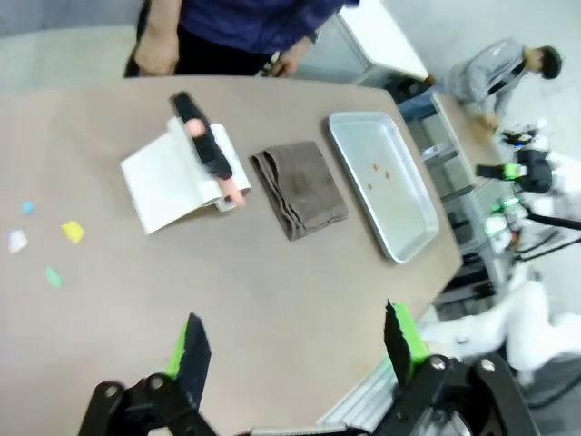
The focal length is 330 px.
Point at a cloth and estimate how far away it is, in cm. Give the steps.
Location: (307, 203)
Opposite edges: (281, 146), (319, 229)
Size in the image = √((319 − 281)² + (229 − 146)²) = 91 px
Physical size ≈ 16.1 cm
Depth = focal length × physical size / size in the image = 330 × 16.1 / 91 = 58.4 cm
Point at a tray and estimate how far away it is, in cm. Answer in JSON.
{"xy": [384, 174], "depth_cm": 79.7}
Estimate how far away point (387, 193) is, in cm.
77.5
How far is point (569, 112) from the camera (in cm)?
228.5
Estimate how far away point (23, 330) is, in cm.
25.1
